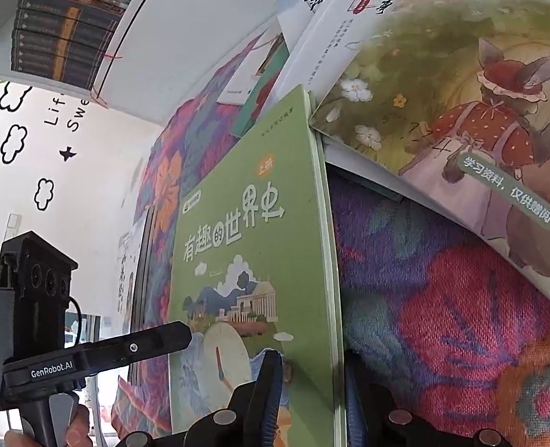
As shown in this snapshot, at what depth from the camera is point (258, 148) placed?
0.155 metres

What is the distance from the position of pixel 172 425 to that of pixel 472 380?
22.0 centimetres

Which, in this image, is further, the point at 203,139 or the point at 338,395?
the point at 203,139

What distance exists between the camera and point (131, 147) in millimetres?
1644

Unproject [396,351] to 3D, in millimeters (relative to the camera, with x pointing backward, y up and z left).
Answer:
(-90, -44, -42)

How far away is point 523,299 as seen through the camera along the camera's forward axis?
0.061m

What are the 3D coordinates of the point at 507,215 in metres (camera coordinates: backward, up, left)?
(-0.062, 0.006, -0.062)

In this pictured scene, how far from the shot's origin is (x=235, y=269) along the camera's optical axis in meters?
0.151

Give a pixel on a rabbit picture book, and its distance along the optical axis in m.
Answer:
(523,128), 0.061 m

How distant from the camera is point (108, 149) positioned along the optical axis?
5.070 ft

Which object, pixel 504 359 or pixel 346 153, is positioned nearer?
pixel 504 359

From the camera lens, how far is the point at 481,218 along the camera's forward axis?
0.068 m

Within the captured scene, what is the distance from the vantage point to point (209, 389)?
152mm

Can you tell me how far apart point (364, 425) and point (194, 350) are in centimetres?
13.9

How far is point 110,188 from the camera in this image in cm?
152.4

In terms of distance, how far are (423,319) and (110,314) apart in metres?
0.614

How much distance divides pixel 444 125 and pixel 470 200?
0.091 ft

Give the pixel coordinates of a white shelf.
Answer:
[187,14]

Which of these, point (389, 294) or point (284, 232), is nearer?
point (389, 294)
